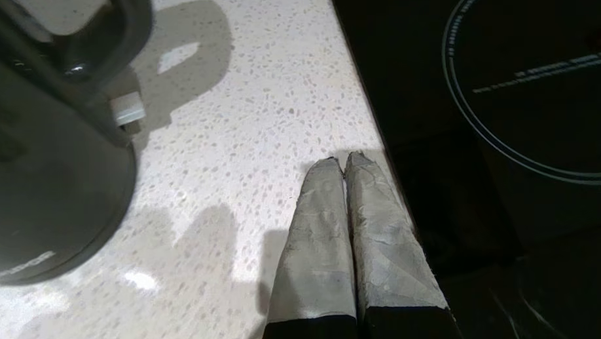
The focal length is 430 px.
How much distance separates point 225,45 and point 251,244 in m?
0.151

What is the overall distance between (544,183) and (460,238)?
7.2 cm

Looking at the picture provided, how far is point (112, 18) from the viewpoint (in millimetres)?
197

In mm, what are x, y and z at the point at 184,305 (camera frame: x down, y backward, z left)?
(83, -256, 71)

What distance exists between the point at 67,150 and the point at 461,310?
9.31 inches

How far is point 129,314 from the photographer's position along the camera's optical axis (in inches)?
10.05

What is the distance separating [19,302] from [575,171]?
373 mm

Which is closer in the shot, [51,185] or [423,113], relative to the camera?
[51,185]

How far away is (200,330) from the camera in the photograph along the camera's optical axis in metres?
0.251

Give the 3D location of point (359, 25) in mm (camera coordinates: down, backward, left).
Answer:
(-108, -326, -44)

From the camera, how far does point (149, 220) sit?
0.276 m

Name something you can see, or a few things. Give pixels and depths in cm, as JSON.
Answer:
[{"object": "counter", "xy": [225, 149], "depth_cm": 29.2}]

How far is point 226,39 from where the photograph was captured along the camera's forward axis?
0.324 m

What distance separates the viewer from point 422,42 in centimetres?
32.3

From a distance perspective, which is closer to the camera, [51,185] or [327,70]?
[51,185]

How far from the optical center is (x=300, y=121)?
0.300 metres

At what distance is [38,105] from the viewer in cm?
18.3
